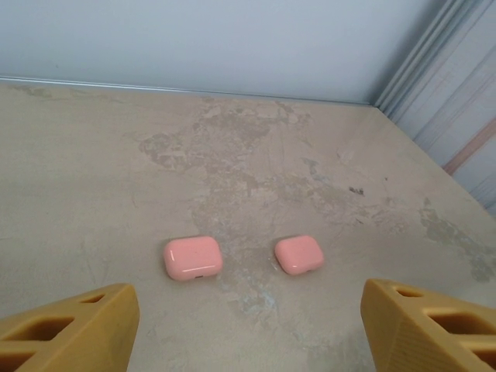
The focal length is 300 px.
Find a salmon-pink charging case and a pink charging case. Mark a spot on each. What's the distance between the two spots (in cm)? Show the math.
Salmon-pink charging case: at (190, 257), depth ≈ 31.0 cm
Pink charging case: at (298, 253), depth ≈ 36.0 cm
Gap in the image plane ≈ 12.0 cm
Depth gap = 36.0 − 31.0 = 5.0 cm
Distance = √(gap in the image plane² + depth gap²) = √(12.0² + 5.0²) = 13.0 cm
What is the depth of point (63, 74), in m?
0.554
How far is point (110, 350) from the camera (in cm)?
7.6
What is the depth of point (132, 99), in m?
0.500
